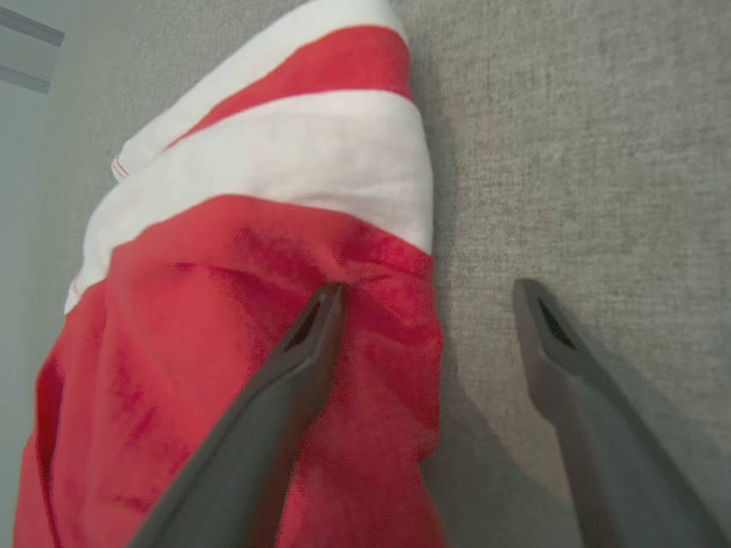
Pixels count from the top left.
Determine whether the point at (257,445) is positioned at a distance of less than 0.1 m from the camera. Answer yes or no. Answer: yes
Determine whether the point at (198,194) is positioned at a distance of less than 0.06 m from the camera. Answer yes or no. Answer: no
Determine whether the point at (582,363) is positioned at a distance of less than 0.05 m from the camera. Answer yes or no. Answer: no
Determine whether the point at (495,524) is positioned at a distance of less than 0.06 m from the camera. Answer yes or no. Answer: no
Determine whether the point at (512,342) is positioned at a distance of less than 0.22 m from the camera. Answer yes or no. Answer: yes
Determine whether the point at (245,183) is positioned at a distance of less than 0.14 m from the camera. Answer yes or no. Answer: yes
